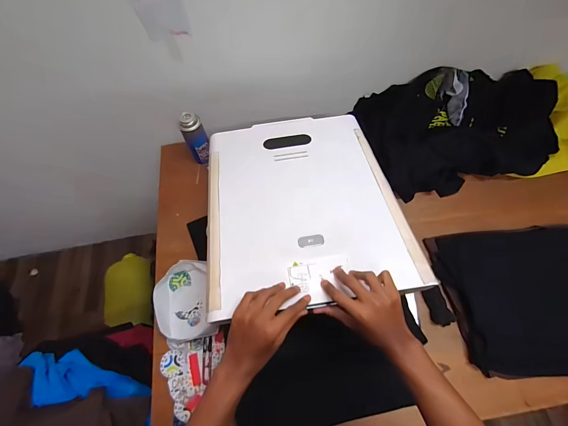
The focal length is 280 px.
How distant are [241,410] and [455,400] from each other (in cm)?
44.5

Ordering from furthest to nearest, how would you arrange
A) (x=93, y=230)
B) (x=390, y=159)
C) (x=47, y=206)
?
1. (x=93, y=230)
2. (x=47, y=206)
3. (x=390, y=159)

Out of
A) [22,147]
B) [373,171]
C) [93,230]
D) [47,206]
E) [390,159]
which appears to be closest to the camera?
[373,171]

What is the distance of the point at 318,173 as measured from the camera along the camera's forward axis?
26.24 inches

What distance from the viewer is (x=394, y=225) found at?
1.829ft

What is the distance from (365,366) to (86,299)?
152.4 cm

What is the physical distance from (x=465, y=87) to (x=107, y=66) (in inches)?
66.00

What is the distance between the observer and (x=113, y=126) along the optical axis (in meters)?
1.642

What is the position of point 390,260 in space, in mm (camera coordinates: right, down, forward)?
(198, 88, 525)

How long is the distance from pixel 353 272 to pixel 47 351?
3.011ft

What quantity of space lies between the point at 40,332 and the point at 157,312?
1.355m

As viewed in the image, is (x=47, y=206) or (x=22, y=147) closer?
(x=22, y=147)

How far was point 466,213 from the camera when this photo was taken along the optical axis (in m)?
0.826

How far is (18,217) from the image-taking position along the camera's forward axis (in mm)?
1404

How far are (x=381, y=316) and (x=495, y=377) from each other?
0.465 metres

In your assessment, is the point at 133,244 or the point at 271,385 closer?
the point at 271,385

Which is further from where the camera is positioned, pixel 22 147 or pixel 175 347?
pixel 22 147

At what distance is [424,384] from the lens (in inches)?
16.23

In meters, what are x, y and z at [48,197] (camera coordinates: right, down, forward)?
(-1.213, -0.080, 1.462)

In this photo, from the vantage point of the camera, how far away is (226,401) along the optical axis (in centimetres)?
40.1

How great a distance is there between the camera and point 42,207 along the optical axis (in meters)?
1.457

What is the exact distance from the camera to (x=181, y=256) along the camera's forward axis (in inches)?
32.23

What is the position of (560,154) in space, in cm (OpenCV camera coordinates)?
(83.0, -17.7, 85.0)
